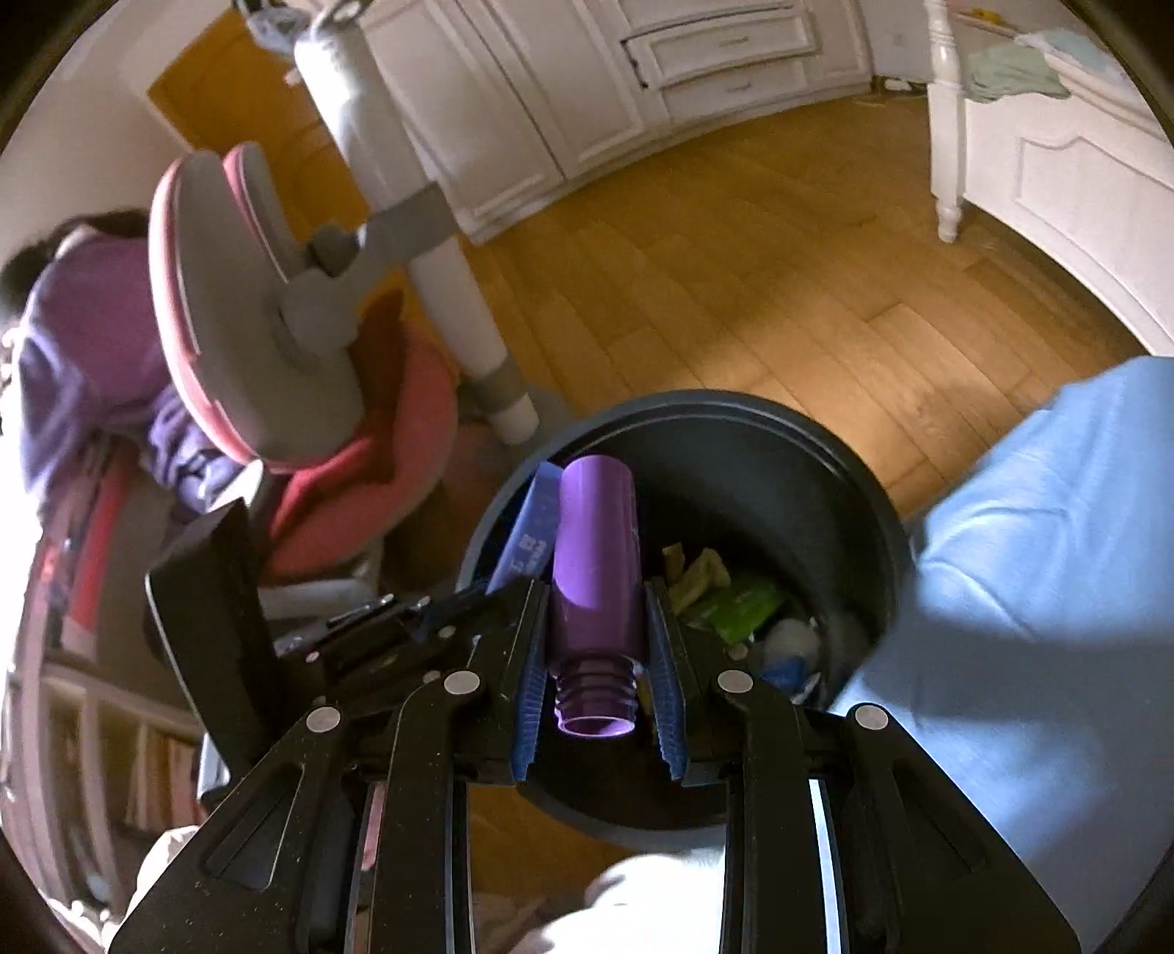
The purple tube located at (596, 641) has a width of 2.3 cm.
